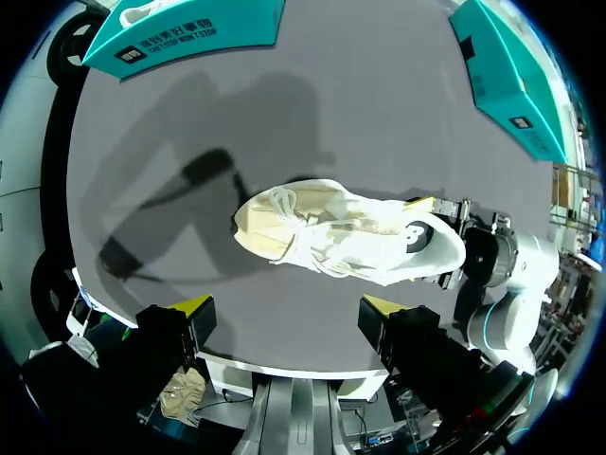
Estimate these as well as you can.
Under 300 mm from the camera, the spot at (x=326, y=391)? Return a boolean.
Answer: false
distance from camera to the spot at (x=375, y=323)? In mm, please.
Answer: 84
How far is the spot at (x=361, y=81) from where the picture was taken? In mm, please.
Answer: 234
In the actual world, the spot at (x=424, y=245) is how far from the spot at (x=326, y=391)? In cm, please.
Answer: 69.4
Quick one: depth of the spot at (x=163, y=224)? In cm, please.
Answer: 29.5
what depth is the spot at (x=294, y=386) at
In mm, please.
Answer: 553
